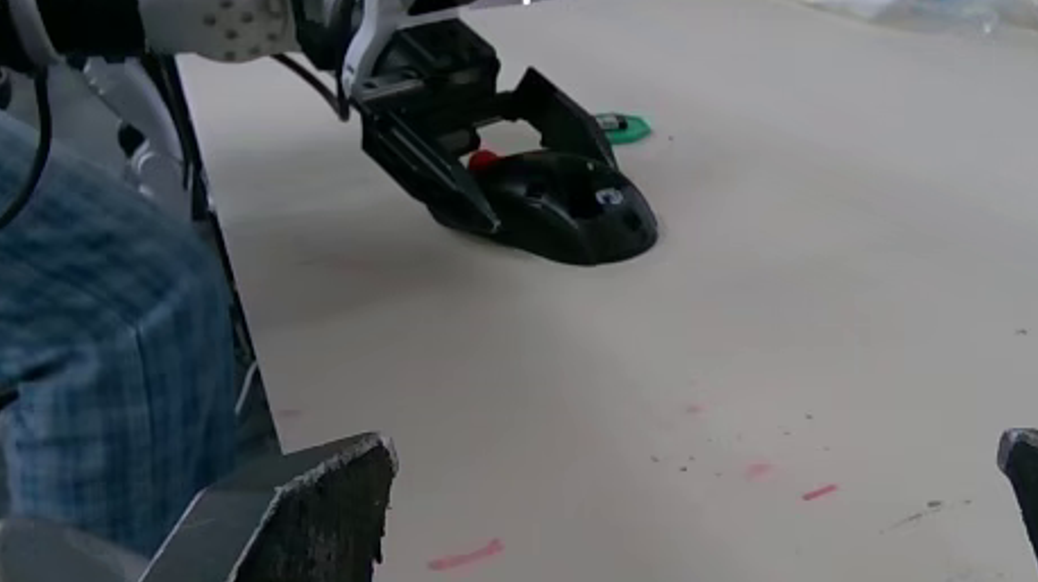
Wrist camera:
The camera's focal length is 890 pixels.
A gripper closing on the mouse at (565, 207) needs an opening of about 7 centimeters.
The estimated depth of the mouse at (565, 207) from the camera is 39 centimeters.
